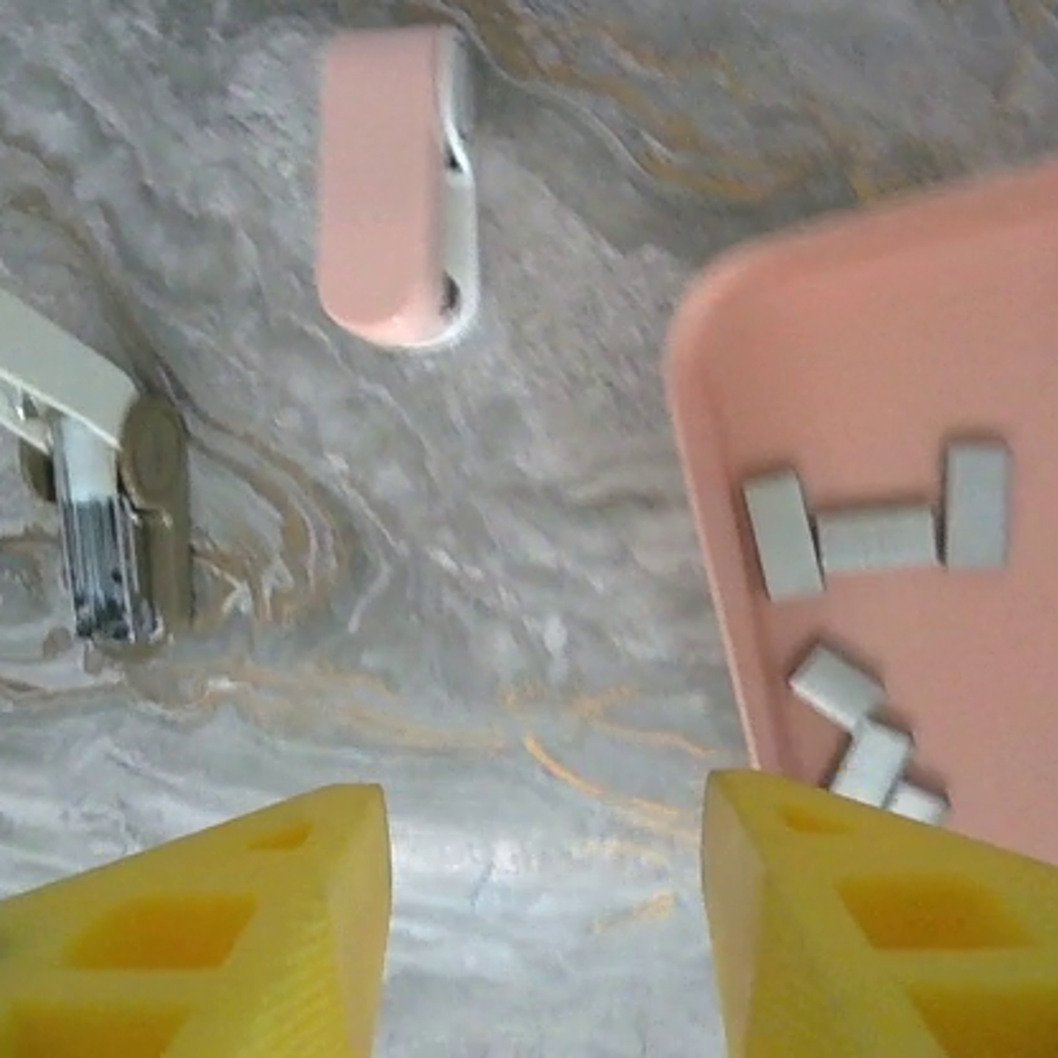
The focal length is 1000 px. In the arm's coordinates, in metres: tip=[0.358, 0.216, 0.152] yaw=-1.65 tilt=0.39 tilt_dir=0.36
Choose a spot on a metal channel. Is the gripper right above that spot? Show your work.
Metal channel: pixel (97, 548)
Where the gripper would land: (646, 550)
Offset right in the picture ≈ -0.124 m
Offset up in the picture ≈ 0.003 m
Picture right, in the arm's axes = (cos(yaw), sin(yaw)) = (cos(-1.65), sin(-1.65)) = (-0.079, -0.997)
Picture up, in the arm's axes = (-sin(yaw), cos(yaw)) = (0.997, -0.079)
Move = offset right · picture right + offset up · picture up = -0.124 · (-0.079, -0.997) + 0.003 · (0.997, -0.079) = (0.013, 0.123) m
New position = tip + move = (0.358, 0.216) + (0.013, 0.123) = (0.371, 0.339) m
Length of the move = √(0.013² + 0.123²) = 0.124 m
Lined up (within 0.02 m)? 0.124 ≥ 0.02, so no
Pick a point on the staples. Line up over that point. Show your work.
Staples: pixel (873, 540)
Where the gripper would land: (646, 550)
Offset right in the picture ≈ 0.049 m
Offset up in the picture ≈ 0.004 m
Picture right, in the arm's axes = (cos(yaw), sin(yaw)) = (cos(-1.65), sin(-1.65)) = (-0.079, -0.997)
Picture up, in the arm's axes = (-sin(yaw), cos(yaw)) = (0.997, -0.079)
Move = offset right · picture right + offset up · picture up = 0.049 · (-0.079, -0.997) + 0.004 · (0.997, -0.079) = (0.000, -0.049) m
New position = tip + move = (0.358, 0.216) + (0.000, -0.049) = (0.358, 0.167) m
Length of the move = √(0.000² + (-0.049)²) = 0.049 m
Lined up already (within 0.02 m)? 0.049 ≥ 0.02, so no
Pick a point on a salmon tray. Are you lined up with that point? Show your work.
Salmon tray: pixel (1041, 321)
Where the gripper would land: (646, 550)
Offset right in the picture ≈ 0.083 m
Offset up in the picture ≈ 0.050 m
Picture right, in the arm's axes = (cos(yaw), sin(yaw)) = (cos(-1.65), sin(-1.65)) = (-0.079, -0.997)
Picture up, in the arm's axes = (-sin(yaw), cos(yaw)) = (0.997, -0.079)
Move = offset right · picture right + offset up · picture up = 0.083 · (-0.079, -0.997) + 0.050 · (0.997, -0.079) = (0.043, -0.087) m
New position = tip + move = (0.358, 0.216) + (0.043, -0.087) = (0.401, 0.129) m
Length of the move = √(0.043² + (-0.087)²) = 0.097 m
Lined up (within 0.02 m)? 0.097 ≥ 0.02, so no
